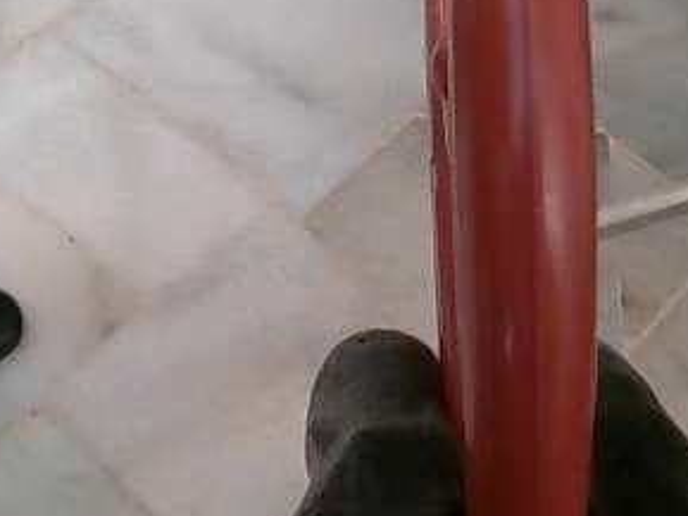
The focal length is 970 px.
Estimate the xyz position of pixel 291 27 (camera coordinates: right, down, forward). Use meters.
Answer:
(-0.049, -0.218, 0.939)

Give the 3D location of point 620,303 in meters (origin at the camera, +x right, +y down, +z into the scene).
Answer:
(0.264, 0.044, 0.904)

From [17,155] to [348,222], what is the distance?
28.8 cm

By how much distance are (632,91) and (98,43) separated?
527 millimetres

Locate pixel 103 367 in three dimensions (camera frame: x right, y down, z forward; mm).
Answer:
(-193, 89, 773)

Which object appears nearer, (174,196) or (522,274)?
(522,274)

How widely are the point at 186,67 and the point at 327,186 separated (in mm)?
168

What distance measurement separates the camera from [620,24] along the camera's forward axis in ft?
3.341

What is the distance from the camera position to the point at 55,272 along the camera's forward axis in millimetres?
796

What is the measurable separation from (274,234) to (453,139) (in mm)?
795

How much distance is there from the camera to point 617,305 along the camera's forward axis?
2.959 feet

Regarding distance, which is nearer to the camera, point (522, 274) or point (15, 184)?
point (522, 274)

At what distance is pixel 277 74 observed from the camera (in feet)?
3.006

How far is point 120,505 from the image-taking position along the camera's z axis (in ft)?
2.407

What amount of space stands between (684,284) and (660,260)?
3.3 centimetres

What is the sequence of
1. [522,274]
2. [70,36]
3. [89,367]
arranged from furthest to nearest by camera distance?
[70,36]
[89,367]
[522,274]

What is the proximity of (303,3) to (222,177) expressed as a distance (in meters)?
0.206

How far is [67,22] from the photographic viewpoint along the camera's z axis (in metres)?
0.889

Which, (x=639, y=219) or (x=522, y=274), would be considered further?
(x=639, y=219)

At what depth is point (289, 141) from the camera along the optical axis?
89.2 cm

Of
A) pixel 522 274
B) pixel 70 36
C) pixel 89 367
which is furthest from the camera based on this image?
pixel 70 36

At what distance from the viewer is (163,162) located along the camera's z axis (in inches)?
33.72

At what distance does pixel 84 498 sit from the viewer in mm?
731
